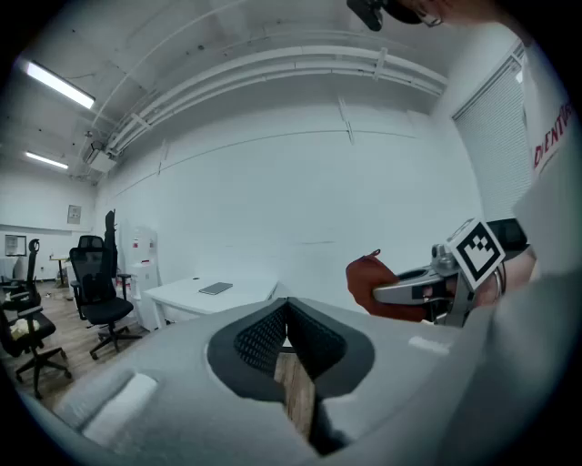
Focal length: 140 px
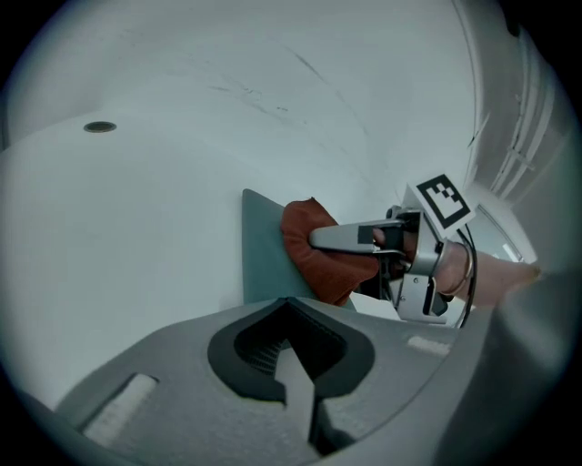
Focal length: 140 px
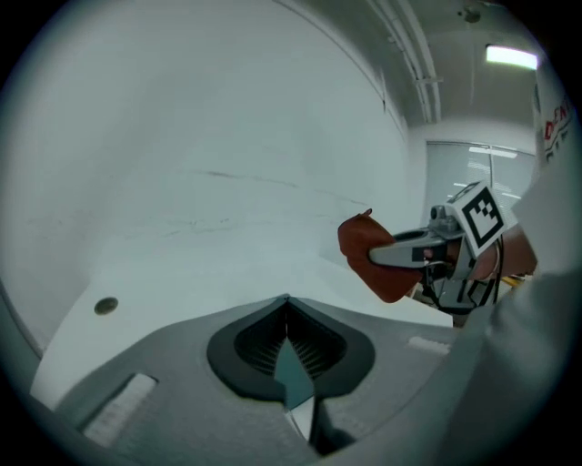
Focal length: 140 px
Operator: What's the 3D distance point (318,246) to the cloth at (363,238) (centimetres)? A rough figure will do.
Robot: 50
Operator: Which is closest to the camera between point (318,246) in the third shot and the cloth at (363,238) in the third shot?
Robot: cloth at (363,238) in the third shot
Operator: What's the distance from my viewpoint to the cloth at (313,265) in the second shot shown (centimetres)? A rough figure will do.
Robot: 15
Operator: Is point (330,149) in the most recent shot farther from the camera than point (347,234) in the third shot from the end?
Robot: no
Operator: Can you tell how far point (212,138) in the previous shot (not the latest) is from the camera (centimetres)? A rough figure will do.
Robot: 27
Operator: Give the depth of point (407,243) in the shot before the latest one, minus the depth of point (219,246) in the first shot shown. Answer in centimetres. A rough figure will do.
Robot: -113
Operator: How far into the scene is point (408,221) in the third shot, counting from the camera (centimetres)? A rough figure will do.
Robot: 172
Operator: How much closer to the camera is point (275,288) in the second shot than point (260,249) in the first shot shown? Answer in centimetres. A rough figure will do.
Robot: 106
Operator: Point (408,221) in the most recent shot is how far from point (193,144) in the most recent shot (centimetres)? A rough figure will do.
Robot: 252
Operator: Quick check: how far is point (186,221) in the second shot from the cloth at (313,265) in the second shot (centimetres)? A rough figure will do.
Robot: 14
